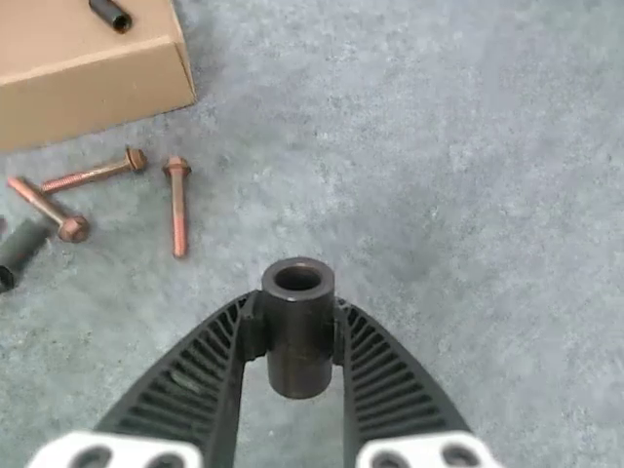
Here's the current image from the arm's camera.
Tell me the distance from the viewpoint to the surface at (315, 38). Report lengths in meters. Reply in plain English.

Along the camera's viewing axis, the surface at (315, 38) is 0.38 m out.

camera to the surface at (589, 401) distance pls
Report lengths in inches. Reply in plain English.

From the viewpoint of this photo, the surface at (589, 401) is 11 in away.

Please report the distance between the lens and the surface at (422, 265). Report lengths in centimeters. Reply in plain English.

The estimated depth of the surface at (422, 265) from the camera is 32 cm.

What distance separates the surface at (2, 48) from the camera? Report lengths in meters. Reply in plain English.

The surface at (2, 48) has a depth from the camera of 0.36 m.

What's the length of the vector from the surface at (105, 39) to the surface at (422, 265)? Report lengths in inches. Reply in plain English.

Measured point to point, the surface at (105, 39) and the surface at (422, 265) are 13 in apart.

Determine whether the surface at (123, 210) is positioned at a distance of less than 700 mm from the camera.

Yes.

